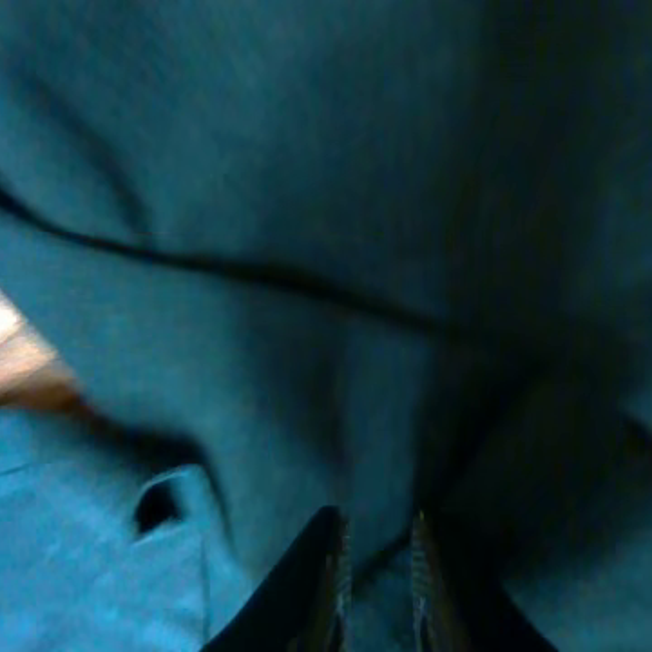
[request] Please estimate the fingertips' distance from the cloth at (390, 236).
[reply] 0.050 metres.
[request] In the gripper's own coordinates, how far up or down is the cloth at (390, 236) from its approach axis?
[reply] 0.043 metres up.
